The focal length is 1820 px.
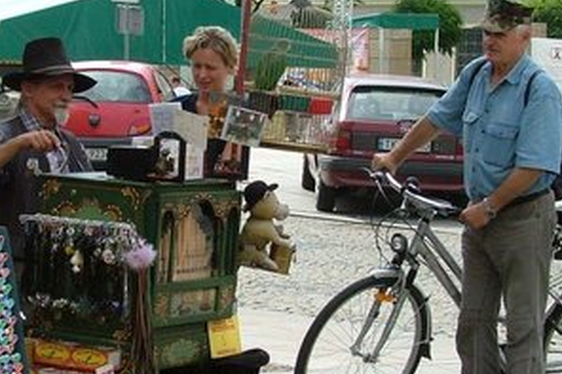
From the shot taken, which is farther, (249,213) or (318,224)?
(318,224)

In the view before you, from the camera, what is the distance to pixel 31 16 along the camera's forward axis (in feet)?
90.0

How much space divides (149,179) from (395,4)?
53.7m

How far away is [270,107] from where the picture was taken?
7519mm

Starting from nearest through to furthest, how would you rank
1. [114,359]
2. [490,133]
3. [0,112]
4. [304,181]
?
1. [114,359]
2. [490,133]
3. [0,112]
4. [304,181]

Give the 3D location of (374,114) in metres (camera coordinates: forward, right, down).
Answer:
(20.85, 1.07, -0.82)

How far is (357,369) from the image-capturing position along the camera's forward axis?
320 inches

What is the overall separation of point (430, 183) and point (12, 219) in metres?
14.0

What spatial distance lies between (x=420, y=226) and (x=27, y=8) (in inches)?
807

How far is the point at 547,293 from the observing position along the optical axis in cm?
794

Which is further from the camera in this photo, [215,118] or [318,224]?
[318,224]

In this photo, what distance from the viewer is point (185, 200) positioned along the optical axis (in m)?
6.74

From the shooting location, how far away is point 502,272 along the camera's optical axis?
7.81m

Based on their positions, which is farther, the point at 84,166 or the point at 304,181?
the point at 304,181

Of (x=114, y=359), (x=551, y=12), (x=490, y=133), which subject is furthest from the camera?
(x=551, y=12)

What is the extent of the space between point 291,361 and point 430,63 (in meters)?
47.1

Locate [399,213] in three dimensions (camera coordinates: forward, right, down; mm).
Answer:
(8119, 528, 118)

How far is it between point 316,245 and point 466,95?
9624 mm

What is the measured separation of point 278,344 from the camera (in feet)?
35.6

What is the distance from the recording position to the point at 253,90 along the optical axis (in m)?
7.50

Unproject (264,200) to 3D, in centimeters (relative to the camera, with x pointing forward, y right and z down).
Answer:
(725, -6, 5)

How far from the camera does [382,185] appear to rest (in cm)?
857

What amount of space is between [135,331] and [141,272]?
0.24 meters
